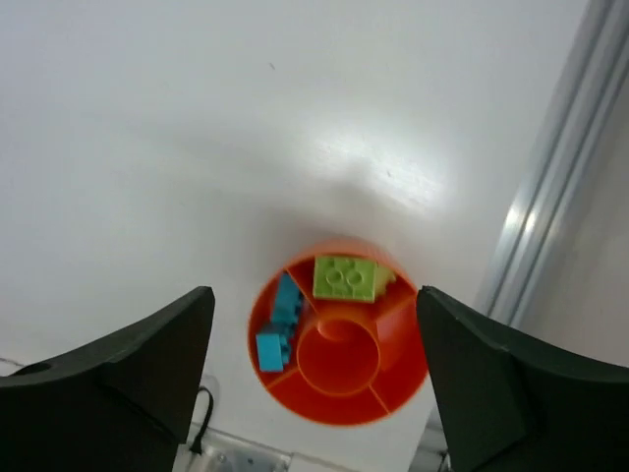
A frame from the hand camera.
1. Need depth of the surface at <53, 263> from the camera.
approximately 41.6 cm
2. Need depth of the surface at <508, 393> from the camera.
approximately 7.9 cm
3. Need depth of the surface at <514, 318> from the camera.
approximately 41.1 cm
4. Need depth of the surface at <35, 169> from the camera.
approximately 40.1 cm
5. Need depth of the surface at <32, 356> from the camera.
approximately 43.6 cm
